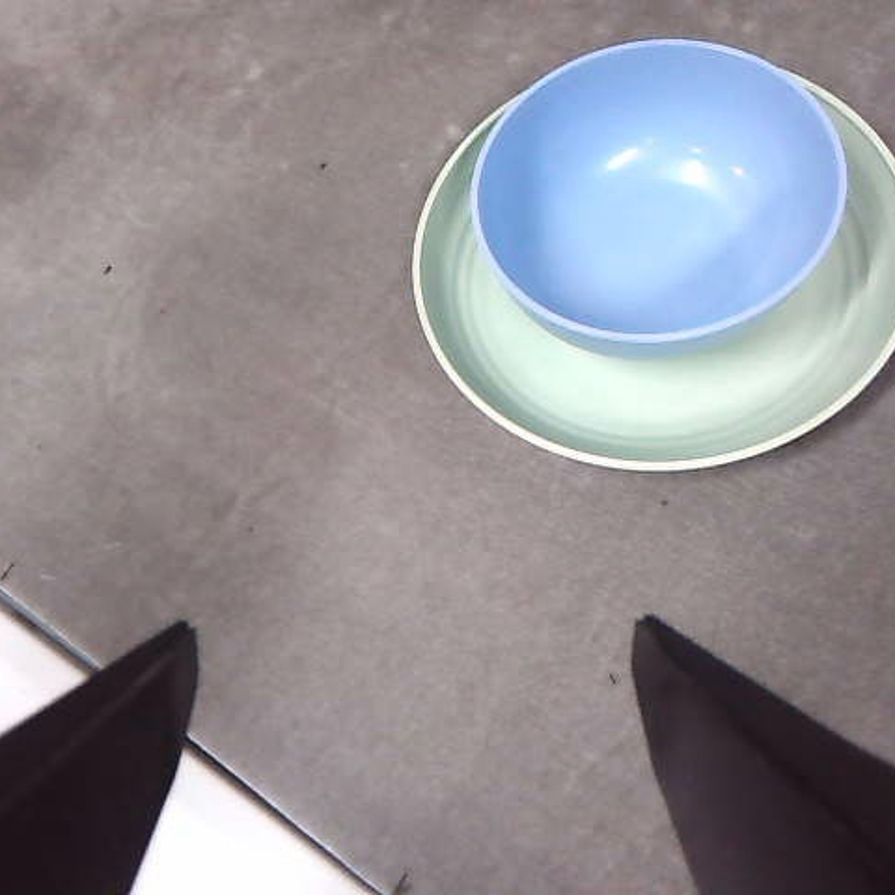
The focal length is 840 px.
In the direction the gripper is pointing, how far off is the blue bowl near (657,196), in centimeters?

29.5 cm

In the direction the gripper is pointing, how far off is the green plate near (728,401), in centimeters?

22.1 cm

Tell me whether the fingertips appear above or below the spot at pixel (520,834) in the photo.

above

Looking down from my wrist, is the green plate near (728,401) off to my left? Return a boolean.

false

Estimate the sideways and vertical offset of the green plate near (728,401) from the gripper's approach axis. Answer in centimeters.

right 12.7 cm; down 3.5 cm

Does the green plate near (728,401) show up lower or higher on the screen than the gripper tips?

higher

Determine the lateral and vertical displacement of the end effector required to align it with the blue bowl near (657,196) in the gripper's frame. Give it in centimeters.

right 11.1 cm; up 3.9 cm

